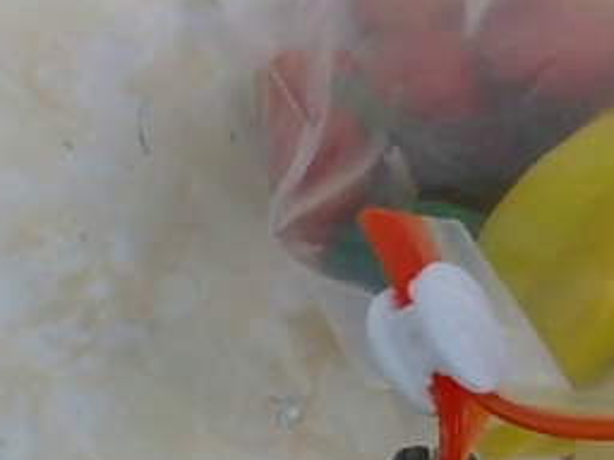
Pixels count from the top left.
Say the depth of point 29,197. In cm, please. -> 30.0cm
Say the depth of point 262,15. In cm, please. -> 31.8cm
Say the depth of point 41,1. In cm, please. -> 30.8cm
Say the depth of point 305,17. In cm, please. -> 32.0cm
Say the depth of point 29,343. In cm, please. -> 29.4cm
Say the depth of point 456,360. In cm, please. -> 10.5cm
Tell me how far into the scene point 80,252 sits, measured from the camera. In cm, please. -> 30.0cm
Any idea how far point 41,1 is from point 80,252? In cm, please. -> 7.7cm
